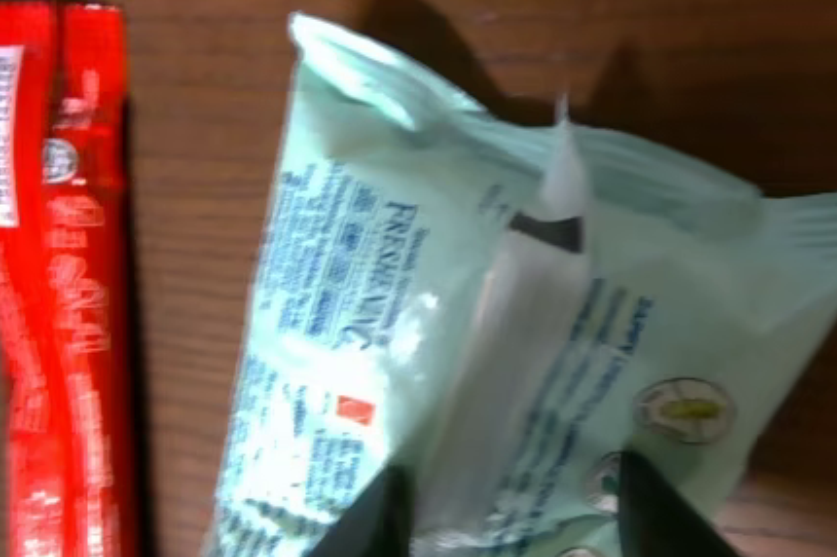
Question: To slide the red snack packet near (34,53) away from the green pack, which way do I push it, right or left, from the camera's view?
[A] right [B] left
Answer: B

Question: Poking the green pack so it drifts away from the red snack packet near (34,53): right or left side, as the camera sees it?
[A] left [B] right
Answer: A

